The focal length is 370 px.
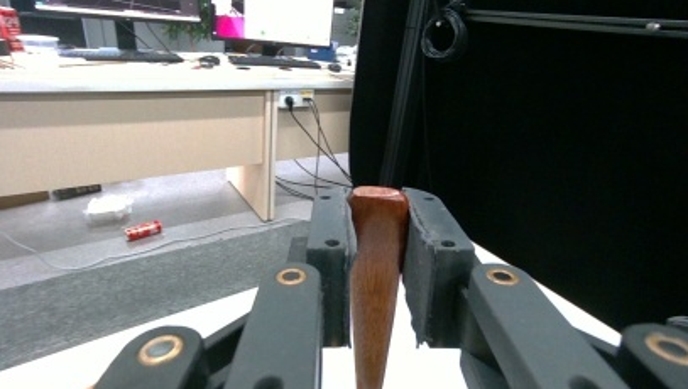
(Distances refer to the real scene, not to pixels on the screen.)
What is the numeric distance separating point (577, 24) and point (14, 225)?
7.627 ft

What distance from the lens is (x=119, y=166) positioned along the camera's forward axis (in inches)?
55.34

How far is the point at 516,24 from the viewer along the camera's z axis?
1174mm

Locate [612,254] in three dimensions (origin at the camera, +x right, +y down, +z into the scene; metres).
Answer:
(0.799, 0.179, 1.081)

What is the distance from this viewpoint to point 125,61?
143.3 centimetres

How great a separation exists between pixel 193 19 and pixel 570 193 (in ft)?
5.66

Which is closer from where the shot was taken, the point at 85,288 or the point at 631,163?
the point at 631,163

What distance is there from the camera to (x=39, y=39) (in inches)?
53.20

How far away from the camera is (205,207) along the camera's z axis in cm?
199.1

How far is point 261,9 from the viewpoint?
1.77m

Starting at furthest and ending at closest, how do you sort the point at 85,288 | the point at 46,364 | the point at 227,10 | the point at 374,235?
1. the point at 227,10
2. the point at 85,288
3. the point at 46,364
4. the point at 374,235

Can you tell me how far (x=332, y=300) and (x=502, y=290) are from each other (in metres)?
0.03

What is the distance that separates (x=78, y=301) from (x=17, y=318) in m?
0.16

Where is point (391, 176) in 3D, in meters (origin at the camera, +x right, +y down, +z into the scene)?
(0.211, -0.079, 1.640)

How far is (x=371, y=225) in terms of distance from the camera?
0.311ft

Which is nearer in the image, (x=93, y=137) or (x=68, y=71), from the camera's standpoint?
(x=68, y=71)

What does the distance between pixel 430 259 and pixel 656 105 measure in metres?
1.21

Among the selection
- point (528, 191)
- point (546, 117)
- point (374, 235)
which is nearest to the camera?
point (374, 235)

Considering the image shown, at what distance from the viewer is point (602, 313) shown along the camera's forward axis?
113.3 centimetres

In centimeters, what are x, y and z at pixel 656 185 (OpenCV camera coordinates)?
(83.8, -2.5, 97.4)

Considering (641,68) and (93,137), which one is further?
(93,137)

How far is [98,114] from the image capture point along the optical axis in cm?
127.9

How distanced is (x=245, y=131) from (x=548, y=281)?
4.400ft
